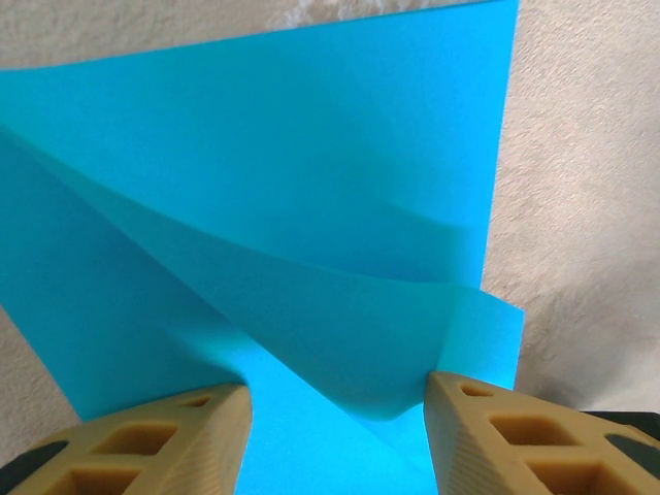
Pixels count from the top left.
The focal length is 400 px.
- claw alignment to the sheet near x=277, y=207: 1 cm to the left; 5 cm up
